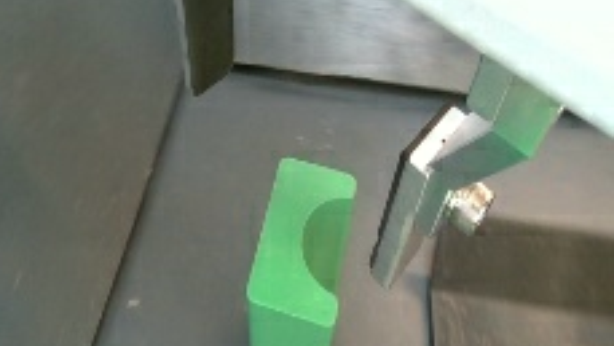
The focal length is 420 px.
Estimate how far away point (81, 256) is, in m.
0.260
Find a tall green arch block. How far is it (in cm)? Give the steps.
Location: (298, 264)
Endpoints: (247, 287), (335, 300)
Span in pixels = sqrt((335 - 247)^2 + (300 - 287)^2) = 89 px
True span: about 3.4 cm
Depth = focal length * true span / span in pixels = 420 * 3.4 / 89 = 16.0 cm
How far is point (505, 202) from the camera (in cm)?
31.0
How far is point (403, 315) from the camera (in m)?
0.270
